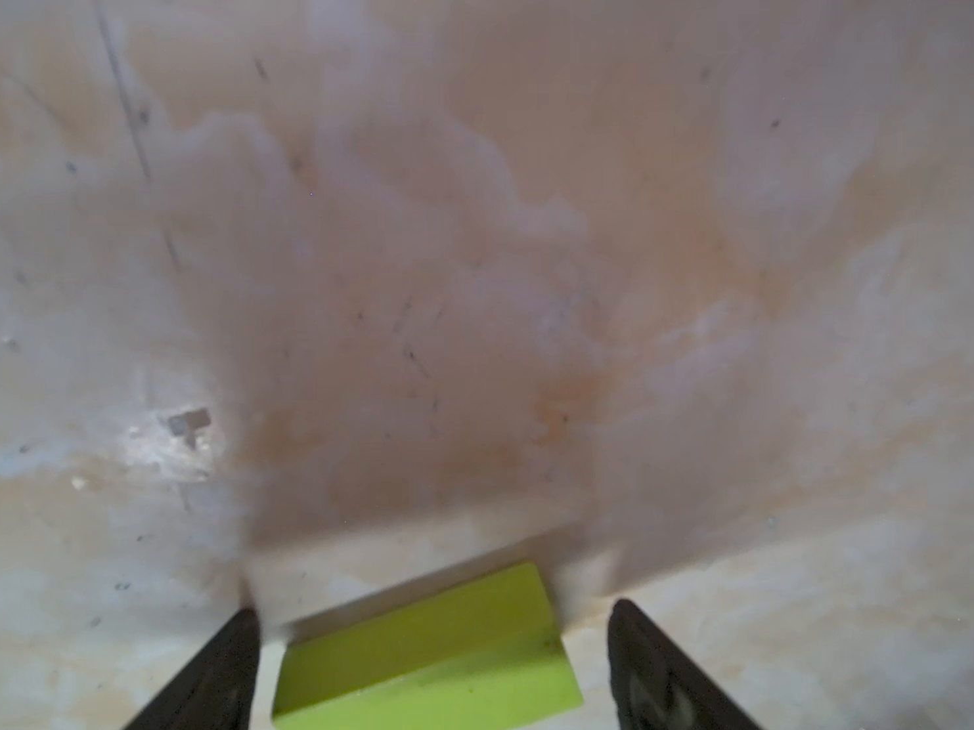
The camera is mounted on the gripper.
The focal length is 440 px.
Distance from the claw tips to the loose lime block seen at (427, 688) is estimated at 0.8 centimeters.
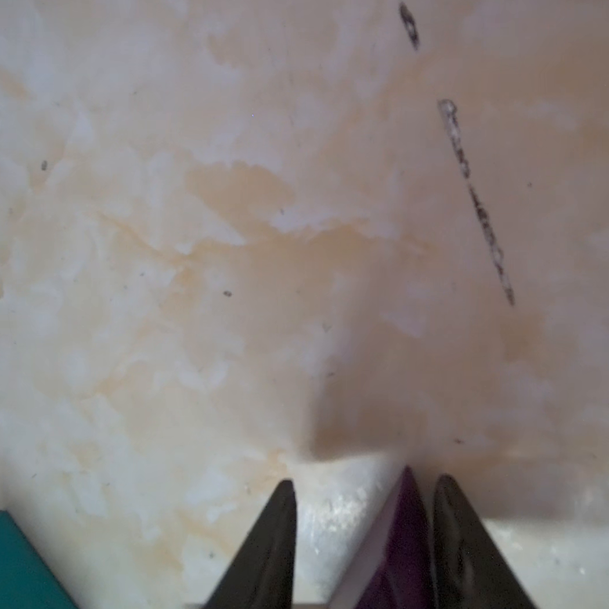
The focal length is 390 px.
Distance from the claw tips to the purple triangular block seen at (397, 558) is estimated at 1.8 centimeters.
